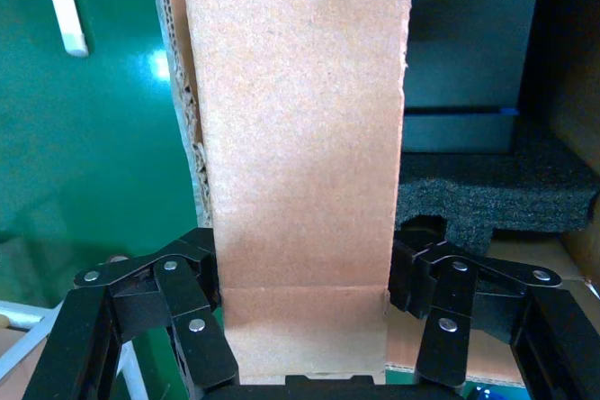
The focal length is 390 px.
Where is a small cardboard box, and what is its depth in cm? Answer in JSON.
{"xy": [300, 132], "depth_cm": 11.1}
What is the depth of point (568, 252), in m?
0.399
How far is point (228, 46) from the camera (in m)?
0.104
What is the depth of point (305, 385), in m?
0.076
